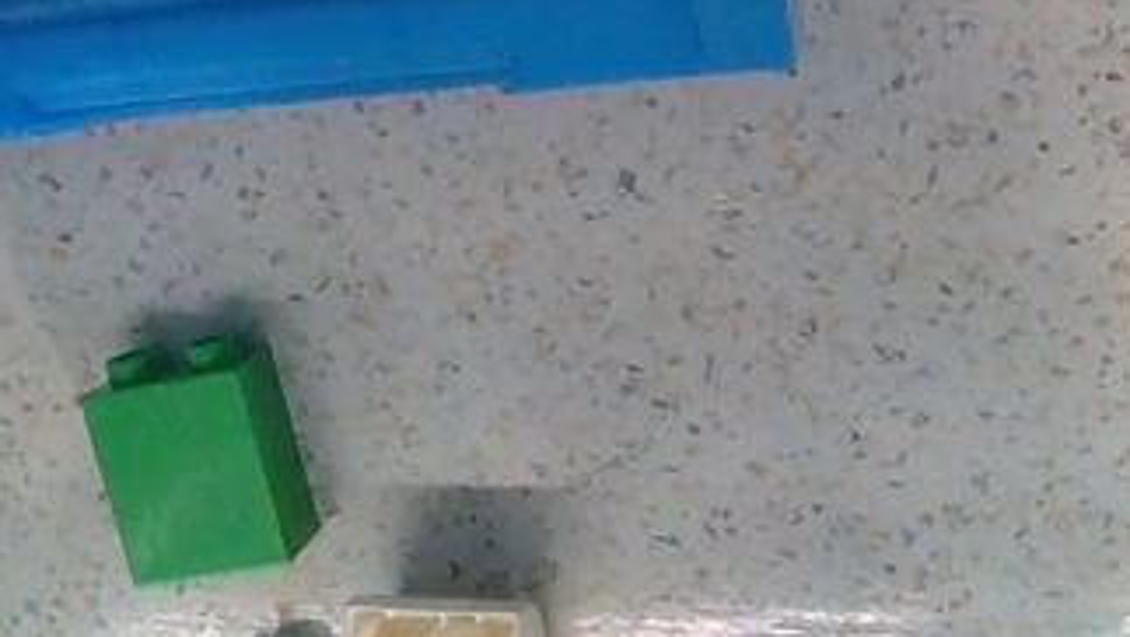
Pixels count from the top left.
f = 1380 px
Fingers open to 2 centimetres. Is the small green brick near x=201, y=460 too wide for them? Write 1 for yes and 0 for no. 1
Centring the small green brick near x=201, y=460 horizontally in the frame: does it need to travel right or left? right
